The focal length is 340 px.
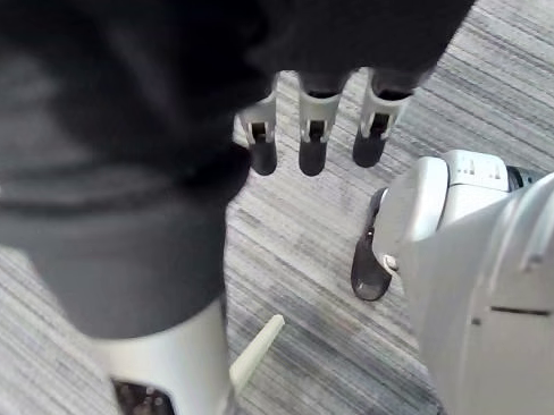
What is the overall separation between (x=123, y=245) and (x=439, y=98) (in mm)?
594

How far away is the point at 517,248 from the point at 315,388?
55.3 centimetres

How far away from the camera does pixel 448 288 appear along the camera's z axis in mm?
152

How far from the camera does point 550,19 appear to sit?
501 millimetres

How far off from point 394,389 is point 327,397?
0.111 m

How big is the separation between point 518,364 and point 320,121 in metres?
0.119

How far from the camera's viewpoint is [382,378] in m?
0.547

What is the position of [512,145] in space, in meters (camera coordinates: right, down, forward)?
(0.364, -0.096, 0.509)

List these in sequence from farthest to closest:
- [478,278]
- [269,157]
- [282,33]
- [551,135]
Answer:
[551,135] > [269,157] > [478,278] > [282,33]

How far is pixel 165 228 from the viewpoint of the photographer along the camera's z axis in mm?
46

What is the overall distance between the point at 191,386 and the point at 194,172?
39 millimetres

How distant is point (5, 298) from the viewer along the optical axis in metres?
0.740

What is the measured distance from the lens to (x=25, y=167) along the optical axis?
41mm

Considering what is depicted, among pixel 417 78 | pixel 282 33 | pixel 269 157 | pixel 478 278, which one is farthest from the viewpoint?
pixel 269 157

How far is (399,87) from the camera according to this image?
0.111 meters

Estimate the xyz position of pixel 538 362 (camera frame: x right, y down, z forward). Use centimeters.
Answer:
(7.2, 4.3, 8.9)

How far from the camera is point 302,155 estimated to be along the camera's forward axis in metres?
0.184

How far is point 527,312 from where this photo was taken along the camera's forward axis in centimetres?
9.6

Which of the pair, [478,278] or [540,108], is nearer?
[478,278]

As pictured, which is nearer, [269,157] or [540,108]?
[269,157]

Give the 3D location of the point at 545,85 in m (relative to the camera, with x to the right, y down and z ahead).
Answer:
(0.410, -0.187, 0.500)

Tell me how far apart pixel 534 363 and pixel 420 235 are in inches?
6.18

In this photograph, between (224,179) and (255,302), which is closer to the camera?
(224,179)
